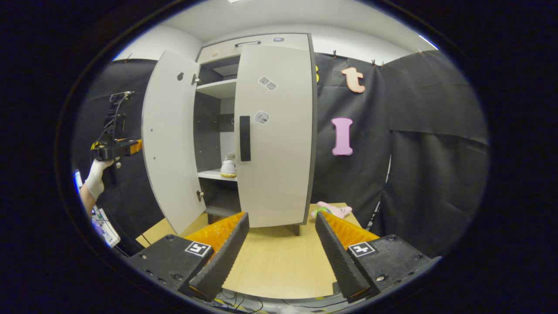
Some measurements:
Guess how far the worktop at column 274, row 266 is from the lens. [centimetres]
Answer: 39.4 cm, roughly.
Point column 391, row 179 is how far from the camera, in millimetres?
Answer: Roughly 894 mm.
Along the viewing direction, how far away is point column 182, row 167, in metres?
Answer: 0.457 m from the camera.
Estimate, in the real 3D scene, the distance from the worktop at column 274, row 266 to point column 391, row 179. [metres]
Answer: They're about 1.120 m apart.
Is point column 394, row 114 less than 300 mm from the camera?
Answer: No
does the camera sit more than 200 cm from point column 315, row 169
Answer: No
